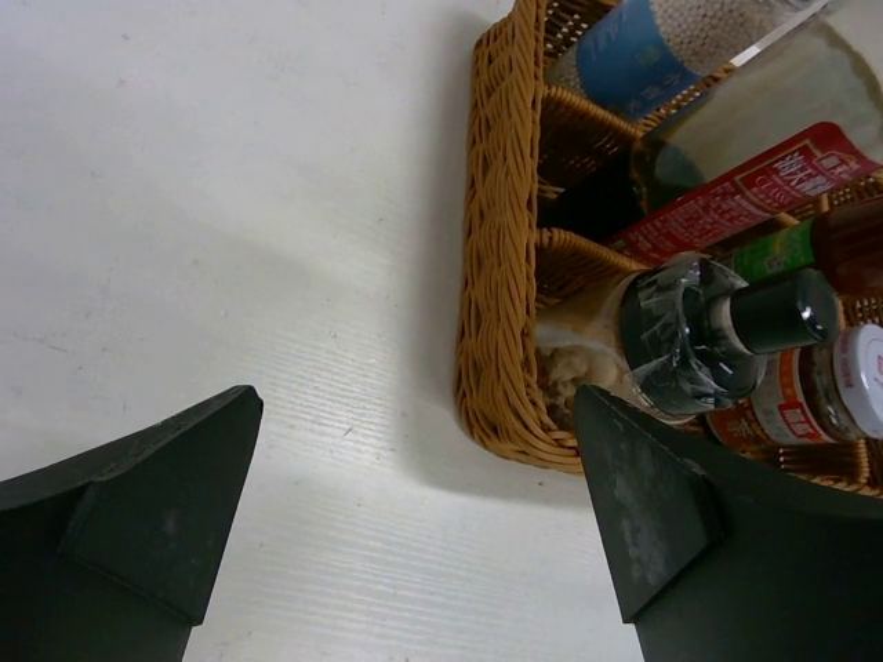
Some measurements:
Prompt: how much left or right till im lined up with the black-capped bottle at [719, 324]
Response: right by 10.4 centimeters

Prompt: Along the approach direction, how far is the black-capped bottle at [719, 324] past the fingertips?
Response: ~3.9 centimeters

